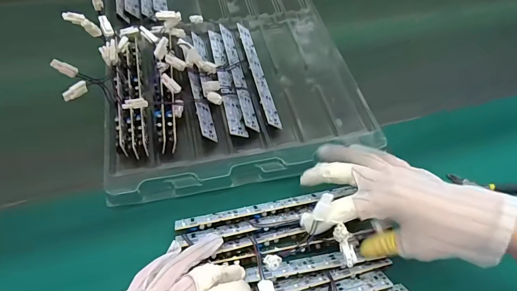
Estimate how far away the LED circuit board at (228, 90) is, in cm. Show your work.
Opposite edges: (210, 30), (239, 136)
Real size ≈ 14.3 cm
Apparent size = sqrt((239 - 210)^2 + (136 - 30)^2) = 110 px
Focal length ≈ 340 px
Depth = focal length * real size / apparent size = 340 * 14.3 / 110 = 44.2 cm
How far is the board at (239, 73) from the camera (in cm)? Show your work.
Opposite edges: (224, 26), (253, 129)
Real size ≈ 14.1 cm
Apparent size = sqrt((253 - 224)^2 + (129 - 26)^2) = 107 px
Depth = focal length * real size / apparent size = 340 * 14.1 / 107 = 44.8 cm
